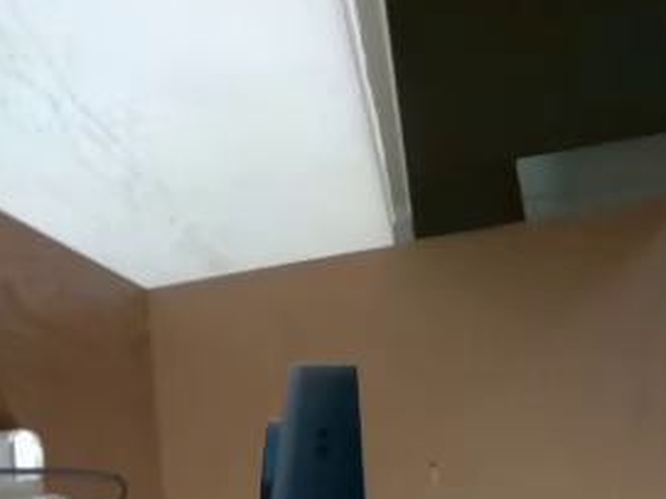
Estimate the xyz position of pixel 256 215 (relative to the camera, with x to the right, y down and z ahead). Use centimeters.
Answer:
(-8.4, -3.6, 87.0)

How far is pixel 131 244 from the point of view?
0.919 meters

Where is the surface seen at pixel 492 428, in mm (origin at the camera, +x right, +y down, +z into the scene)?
(199, 225, 993)

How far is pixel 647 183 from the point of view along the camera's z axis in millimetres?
1052

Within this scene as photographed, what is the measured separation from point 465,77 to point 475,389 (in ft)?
1.277

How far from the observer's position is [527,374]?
1001mm

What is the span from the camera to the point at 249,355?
3.516 feet

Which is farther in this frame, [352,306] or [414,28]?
[352,306]

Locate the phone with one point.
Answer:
[320, 475]

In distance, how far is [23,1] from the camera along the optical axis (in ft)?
1.468

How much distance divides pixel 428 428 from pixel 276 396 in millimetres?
204

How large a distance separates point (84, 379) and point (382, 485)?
0.393m

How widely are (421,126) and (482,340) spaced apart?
0.925 ft

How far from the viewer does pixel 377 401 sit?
1.026 meters

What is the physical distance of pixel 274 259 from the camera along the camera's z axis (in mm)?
1065

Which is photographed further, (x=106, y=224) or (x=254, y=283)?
(x=254, y=283)

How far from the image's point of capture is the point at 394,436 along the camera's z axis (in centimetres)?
101.1

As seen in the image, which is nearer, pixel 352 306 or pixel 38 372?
pixel 38 372
